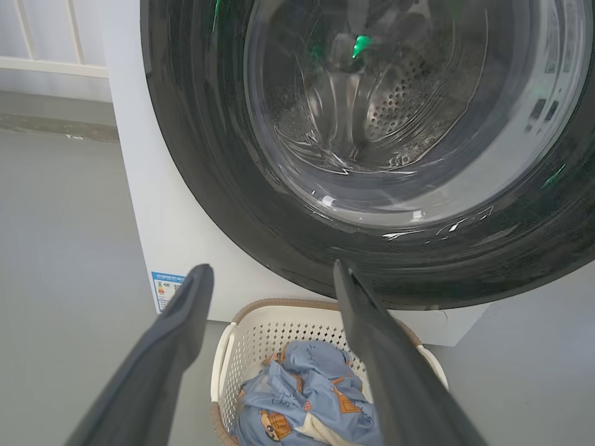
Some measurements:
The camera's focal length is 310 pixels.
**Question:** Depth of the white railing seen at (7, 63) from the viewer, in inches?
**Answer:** 37.4in or so.

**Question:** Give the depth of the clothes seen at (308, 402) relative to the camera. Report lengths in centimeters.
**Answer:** The camera is 39.5cm from the clothes seen at (308, 402).

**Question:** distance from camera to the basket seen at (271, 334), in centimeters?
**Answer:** 49.6cm from the camera.

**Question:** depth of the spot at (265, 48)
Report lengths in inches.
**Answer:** Depth: 11.9in.

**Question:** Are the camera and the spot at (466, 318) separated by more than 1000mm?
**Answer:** No.

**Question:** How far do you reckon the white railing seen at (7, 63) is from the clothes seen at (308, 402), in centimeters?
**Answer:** Best guess: 138.5cm.

